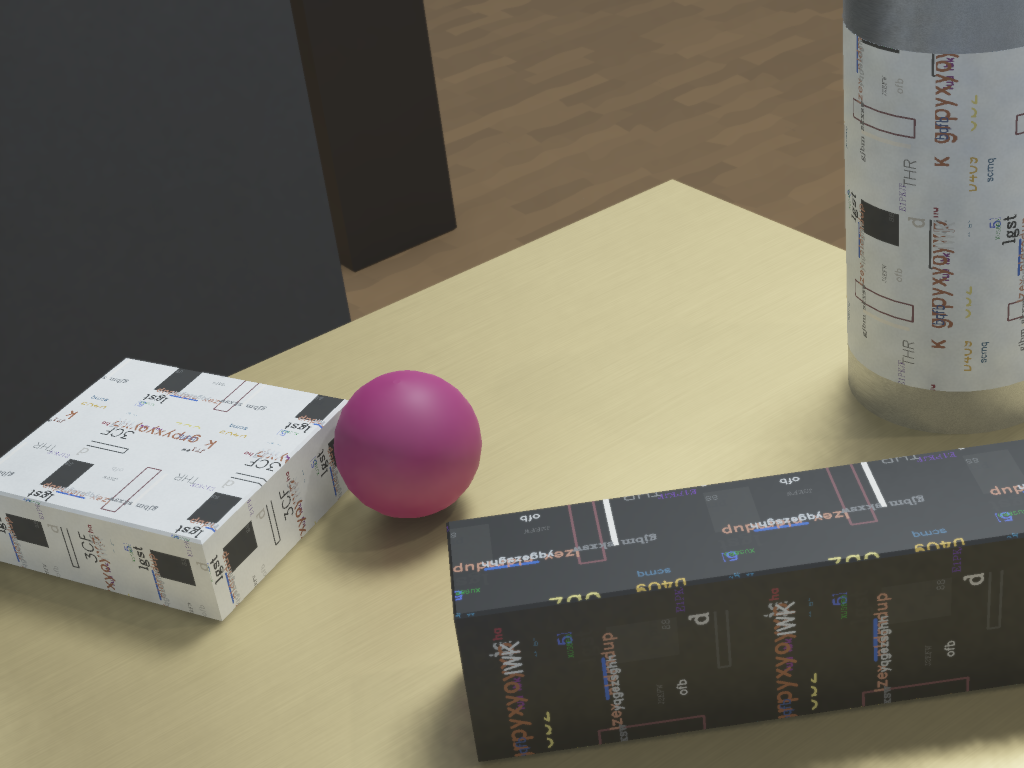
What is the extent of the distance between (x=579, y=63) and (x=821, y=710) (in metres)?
2.302

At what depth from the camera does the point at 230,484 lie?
0.467 m

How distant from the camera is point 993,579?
0.385 m

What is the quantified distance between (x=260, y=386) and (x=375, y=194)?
62.40 inches

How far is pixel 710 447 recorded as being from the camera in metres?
0.504

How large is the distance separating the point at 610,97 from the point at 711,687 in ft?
7.090

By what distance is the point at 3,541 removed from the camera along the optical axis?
1.604 ft

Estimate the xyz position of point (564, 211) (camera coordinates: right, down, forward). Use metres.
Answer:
(0.068, -0.225, 2.184)

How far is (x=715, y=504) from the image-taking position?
402 millimetres

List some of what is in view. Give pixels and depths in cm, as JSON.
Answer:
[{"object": "ball", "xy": [407, 444], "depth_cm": 46.4}]

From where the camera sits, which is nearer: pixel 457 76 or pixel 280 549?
pixel 280 549

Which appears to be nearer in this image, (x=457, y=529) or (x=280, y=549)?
(x=457, y=529)

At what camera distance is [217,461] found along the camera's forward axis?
47.7 centimetres

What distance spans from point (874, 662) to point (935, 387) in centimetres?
12.0

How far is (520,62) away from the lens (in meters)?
2.662

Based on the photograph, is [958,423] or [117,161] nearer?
[958,423]

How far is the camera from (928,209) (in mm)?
459

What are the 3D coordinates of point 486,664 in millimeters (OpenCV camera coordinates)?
(-6, 65, 386)
